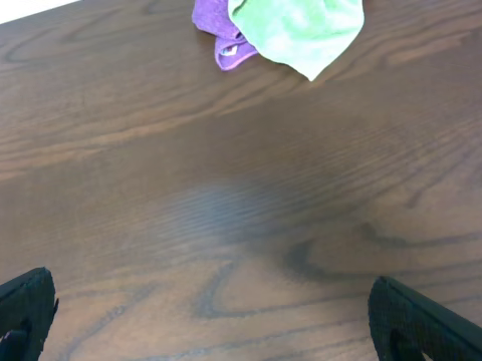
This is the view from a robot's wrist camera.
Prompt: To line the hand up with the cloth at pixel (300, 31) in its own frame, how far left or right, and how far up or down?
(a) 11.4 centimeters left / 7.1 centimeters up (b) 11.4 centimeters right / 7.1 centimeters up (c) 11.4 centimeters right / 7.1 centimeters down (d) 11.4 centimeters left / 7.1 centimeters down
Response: (b)

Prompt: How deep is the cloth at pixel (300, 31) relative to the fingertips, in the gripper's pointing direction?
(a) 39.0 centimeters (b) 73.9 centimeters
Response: (a)

